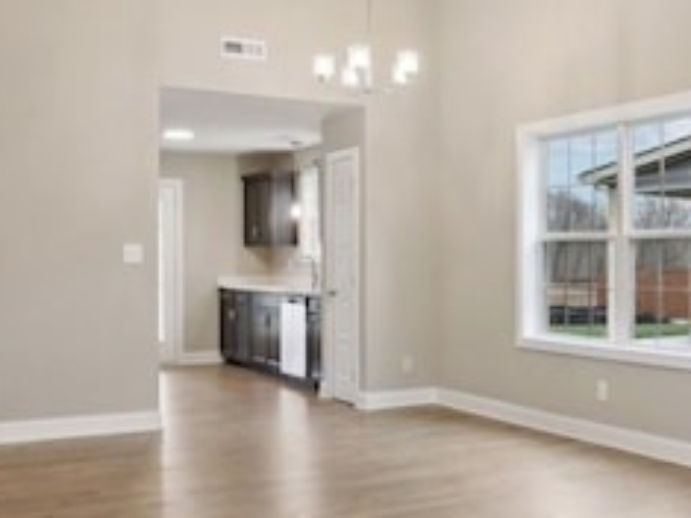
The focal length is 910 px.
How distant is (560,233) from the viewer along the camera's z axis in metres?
6.43

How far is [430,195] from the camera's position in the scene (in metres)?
7.58

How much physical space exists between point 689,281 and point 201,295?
7126mm

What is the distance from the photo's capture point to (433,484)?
191 inches

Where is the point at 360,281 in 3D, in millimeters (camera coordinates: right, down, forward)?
(145, 183, 7437)

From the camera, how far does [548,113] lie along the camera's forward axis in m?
6.33

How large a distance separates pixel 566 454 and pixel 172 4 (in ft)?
13.7

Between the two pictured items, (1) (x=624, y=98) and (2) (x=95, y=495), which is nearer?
(2) (x=95, y=495)

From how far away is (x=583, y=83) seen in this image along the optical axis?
19.6ft

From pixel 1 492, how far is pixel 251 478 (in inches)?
49.4

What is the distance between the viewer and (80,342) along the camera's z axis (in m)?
6.46

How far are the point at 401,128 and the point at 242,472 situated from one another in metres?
3.36

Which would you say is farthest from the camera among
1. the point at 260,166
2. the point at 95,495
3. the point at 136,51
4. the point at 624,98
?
the point at 260,166

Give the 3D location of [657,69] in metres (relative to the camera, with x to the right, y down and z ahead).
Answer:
(1.91, -1.15, 5.37)

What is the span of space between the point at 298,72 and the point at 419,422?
283cm

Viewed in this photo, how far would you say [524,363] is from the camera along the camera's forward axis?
6.58 metres

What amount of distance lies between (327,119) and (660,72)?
3.40 meters

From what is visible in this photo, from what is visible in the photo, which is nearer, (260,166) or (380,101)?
(380,101)

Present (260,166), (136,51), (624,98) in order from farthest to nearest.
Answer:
1. (260,166)
2. (136,51)
3. (624,98)

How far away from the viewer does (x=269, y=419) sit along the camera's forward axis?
7027 millimetres

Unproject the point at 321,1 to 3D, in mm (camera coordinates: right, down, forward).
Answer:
(-154, -2005, 7210)

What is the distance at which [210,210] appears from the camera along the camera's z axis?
37.3 feet

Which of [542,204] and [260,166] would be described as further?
[260,166]
